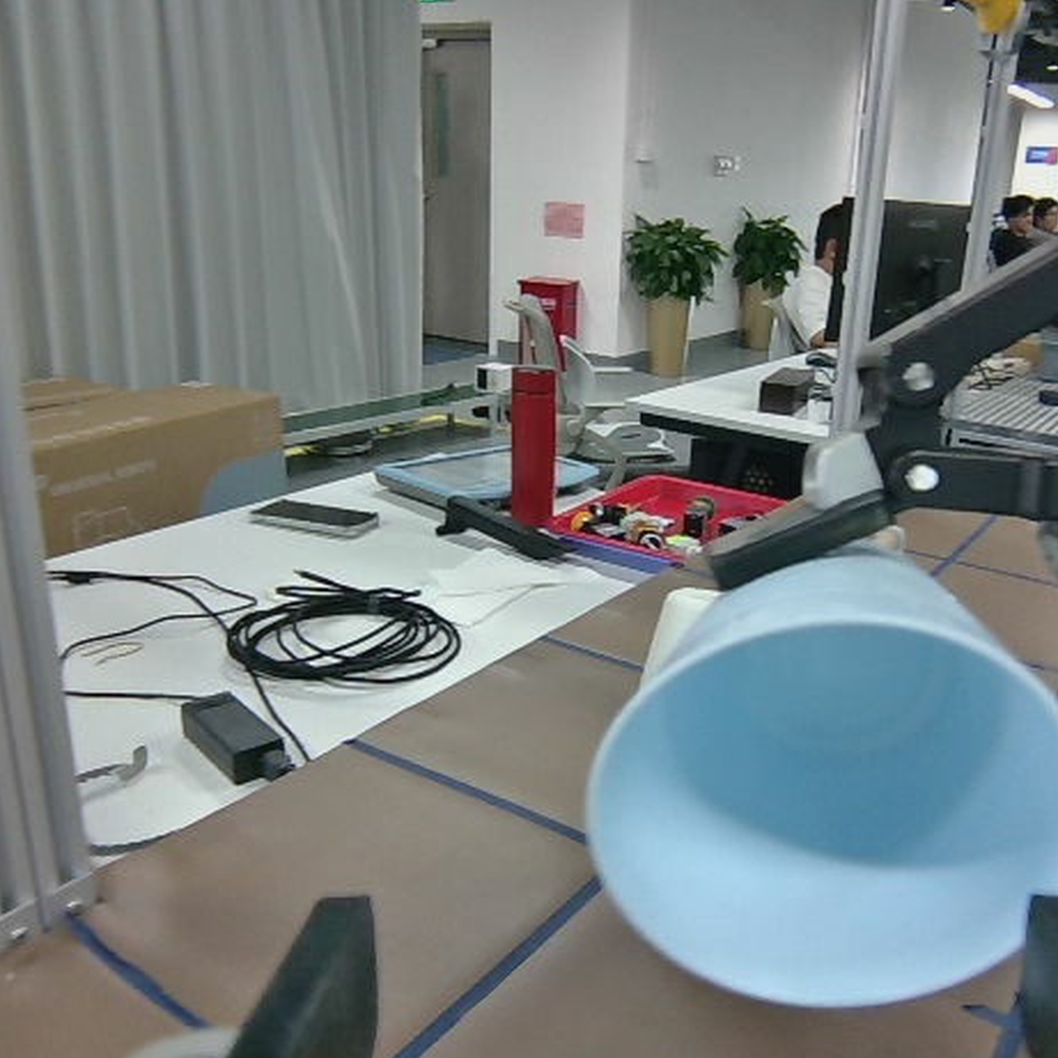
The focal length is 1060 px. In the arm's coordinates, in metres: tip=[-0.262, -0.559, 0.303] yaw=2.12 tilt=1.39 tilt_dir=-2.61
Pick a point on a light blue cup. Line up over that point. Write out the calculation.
Light blue cup: pixel (838, 795)
Going straight down, the gripper lands: below the picture
Gap right in the picture ≈ 0.035 m
Gap up in the picture ≈ 0.068 m
Picture right, in the arm's axes = (cos(yaw), sin(yaw)) = (cos(2.12), sin(2.12)) = (-0.522, 0.853)
Picture up, in the arm's axes = (-sin(yaw), cos(yaw)) = (-0.853, -0.522)
Move = gap right × picture right + gap up × picture up = 0.035 × (-0.522, 0.853) + 0.068 × (-0.853, -0.522) = (-0.076, -0.006) m
Target = tip + move = (-0.262, -0.559) + (-0.076, -0.006) = (-0.338, -0.565) m
Length of the move = √((-0.076)² + (-0.006)²) = 0.076 m
Lined up already (within 0.02 m)? 0.076 ≥ 0.02, so no
